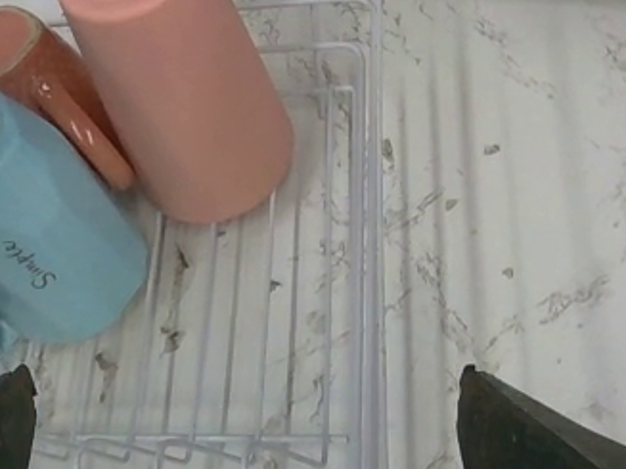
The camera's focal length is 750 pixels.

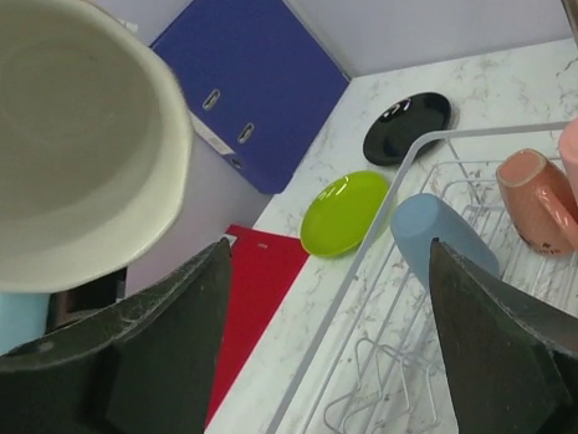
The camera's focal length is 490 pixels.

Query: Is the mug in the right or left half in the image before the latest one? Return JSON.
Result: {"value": "left"}
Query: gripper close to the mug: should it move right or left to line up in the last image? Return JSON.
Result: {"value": "right"}
